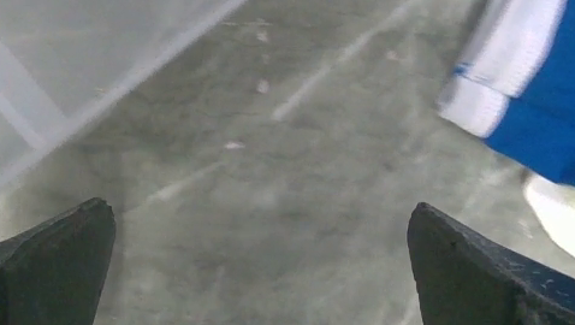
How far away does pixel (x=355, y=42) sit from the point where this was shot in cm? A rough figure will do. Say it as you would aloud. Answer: seventeen centimetres
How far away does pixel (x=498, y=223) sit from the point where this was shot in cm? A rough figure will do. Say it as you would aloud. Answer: twenty centimetres
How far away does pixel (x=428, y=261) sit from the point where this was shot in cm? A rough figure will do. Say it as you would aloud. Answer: thirteen centimetres
